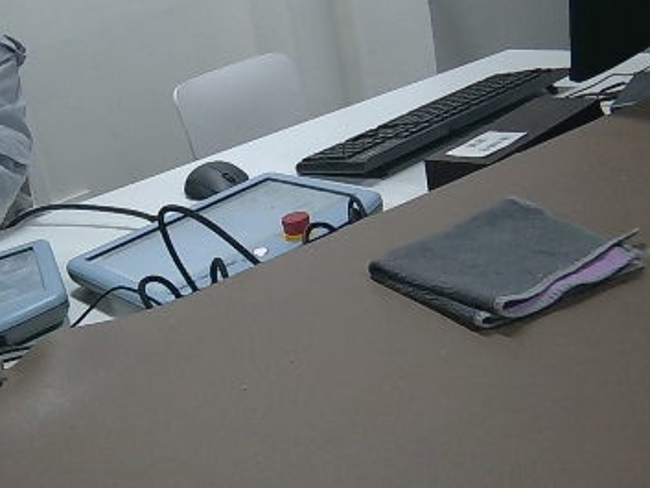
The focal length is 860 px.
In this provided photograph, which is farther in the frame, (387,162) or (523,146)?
(387,162)

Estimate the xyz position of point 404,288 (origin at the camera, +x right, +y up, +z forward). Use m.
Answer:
(0.049, -0.027, 0.535)

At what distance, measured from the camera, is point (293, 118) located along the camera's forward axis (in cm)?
195.8

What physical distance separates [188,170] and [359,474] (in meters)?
0.983

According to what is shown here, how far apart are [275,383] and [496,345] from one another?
0.390 ft

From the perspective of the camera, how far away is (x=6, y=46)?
130.2 centimetres

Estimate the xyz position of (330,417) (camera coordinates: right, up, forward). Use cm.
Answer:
(0.3, -8.5, 42.2)

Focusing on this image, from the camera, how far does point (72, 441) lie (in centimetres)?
43.8

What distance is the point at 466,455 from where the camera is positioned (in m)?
0.375

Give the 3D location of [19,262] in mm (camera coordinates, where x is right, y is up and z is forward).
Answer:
(-349, -21, 957)

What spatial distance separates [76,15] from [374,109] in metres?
1.295

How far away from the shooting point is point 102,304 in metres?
0.864

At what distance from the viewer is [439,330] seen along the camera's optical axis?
1.594 ft

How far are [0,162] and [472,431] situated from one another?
0.964m

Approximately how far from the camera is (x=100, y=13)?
7.980 feet

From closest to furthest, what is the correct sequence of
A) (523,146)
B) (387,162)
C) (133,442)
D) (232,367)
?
(133,442)
(232,367)
(523,146)
(387,162)

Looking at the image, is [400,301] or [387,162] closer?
[400,301]

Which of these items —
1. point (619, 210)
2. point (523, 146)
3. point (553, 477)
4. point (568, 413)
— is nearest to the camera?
point (553, 477)

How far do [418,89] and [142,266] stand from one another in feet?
2.688

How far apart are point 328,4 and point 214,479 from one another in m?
2.388

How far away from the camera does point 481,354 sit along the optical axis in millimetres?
453

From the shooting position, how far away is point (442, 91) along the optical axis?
1.483 meters
